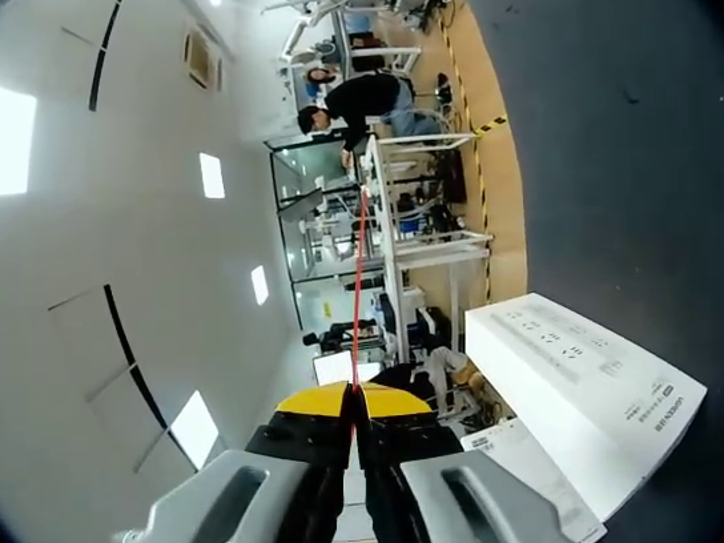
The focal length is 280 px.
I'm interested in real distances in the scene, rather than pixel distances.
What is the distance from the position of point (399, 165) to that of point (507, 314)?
339.7 centimetres

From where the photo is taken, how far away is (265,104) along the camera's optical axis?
12.731 feet

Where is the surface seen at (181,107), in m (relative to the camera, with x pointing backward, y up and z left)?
(-2.295, 1.858, 2.048)

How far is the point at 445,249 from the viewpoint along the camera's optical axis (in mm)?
1978

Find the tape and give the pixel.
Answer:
(360, 282)

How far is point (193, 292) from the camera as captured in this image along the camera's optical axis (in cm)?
259.8

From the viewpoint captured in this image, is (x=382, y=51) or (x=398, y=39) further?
(x=398, y=39)

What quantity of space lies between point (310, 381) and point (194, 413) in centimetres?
235.7

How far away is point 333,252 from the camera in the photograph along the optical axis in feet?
10.240

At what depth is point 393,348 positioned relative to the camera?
77.02 inches

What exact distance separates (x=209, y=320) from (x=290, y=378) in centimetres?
209.5

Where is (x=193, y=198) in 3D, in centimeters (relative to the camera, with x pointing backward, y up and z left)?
(-272.5, 82.0, 192.8)

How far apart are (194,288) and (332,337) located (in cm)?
171.0

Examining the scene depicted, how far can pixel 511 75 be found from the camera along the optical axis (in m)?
0.253

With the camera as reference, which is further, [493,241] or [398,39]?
[398,39]

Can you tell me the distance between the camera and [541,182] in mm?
275

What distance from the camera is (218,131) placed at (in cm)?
333.2

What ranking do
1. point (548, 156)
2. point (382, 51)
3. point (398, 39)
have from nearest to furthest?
point (548, 156), point (382, 51), point (398, 39)
